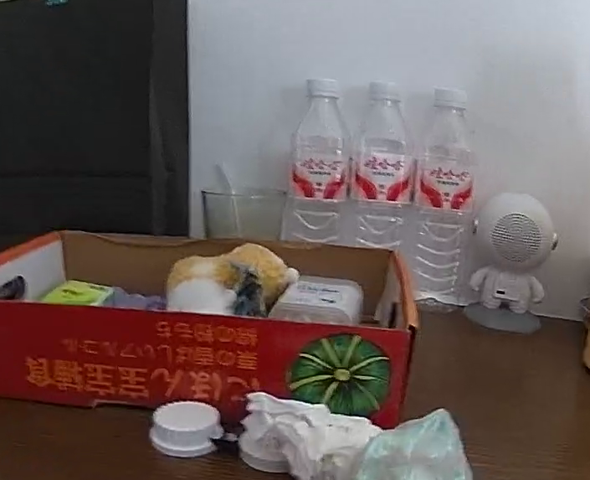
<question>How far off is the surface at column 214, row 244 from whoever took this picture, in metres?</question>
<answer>0.560 m.</answer>
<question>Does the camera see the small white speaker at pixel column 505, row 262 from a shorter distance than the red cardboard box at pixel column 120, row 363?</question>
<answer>No.</answer>
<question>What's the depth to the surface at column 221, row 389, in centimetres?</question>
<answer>34.9 cm.</answer>
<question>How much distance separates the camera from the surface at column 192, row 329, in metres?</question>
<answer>0.343 m.</answer>
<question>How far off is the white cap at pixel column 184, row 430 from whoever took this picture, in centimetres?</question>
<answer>31.8 cm.</answer>
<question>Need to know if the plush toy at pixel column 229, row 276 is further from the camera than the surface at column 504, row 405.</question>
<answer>Yes.</answer>
